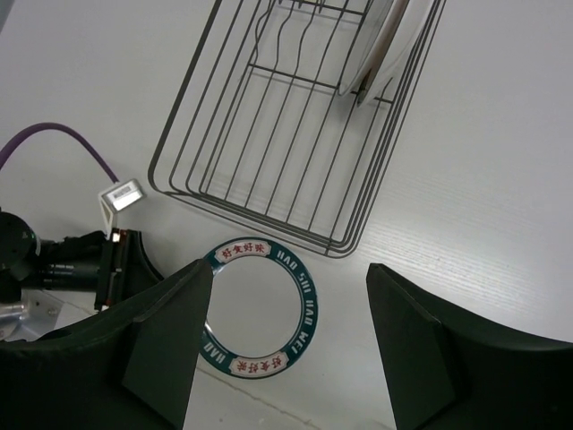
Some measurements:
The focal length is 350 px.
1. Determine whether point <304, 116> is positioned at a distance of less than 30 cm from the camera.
nope
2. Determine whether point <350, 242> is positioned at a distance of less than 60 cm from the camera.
yep
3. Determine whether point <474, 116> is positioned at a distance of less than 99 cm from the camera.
yep
